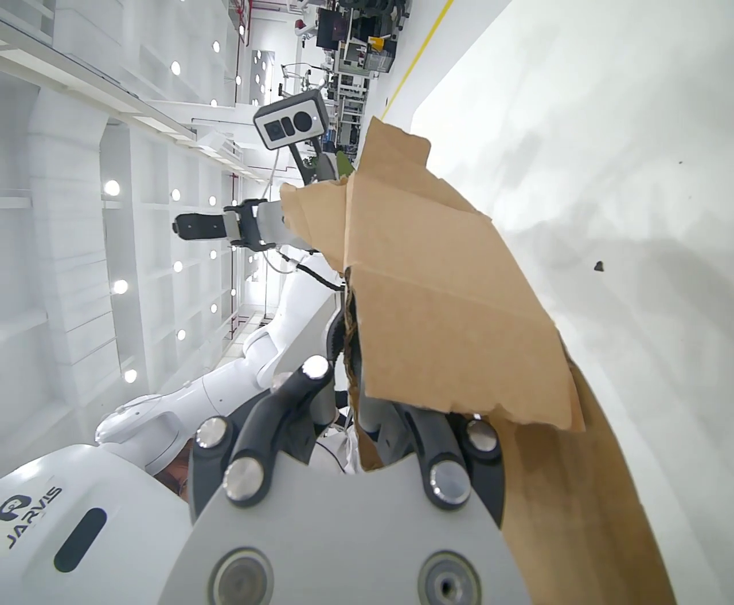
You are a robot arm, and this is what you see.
Estimate the distance between the camera and pixel (336, 19).
a) 42.3 centimetres
b) 263.6 centimetres
c) 143.3 centimetres
d) 77.9 centimetres
b) 263.6 centimetres
Give the depth of pixel (408, 84) relative to the camera.
a) 135.8 centimetres
b) 241.0 centimetres
c) 427.5 centimetres
d) 758.4 centimetres
b) 241.0 centimetres
Which is at a greater distance from the camera, pixel (394, 160) or pixel (191, 191)?
a) pixel (191, 191)
b) pixel (394, 160)
a) pixel (191, 191)
Find out if pixel (594, 315) is farther than 40 centimetres from the camera
a) No
b) Yes
a) No
Distance from pixel (463, 366) to pixel (394, 160)?
a) 4.5 centimetres
b) 9.6 centimetres
b) 9.6 centimetres
What depth does the camera see pixel (463, 366) at?
a) 7.6 centimetres
b) 5.1 centimetres
a) 7.6 centimetres
From where this photo was taken, how far away is pixel (599, 291)?
a) 29.6 centimetres
b) 18.7 centimetres
b) 18.7 centimetres
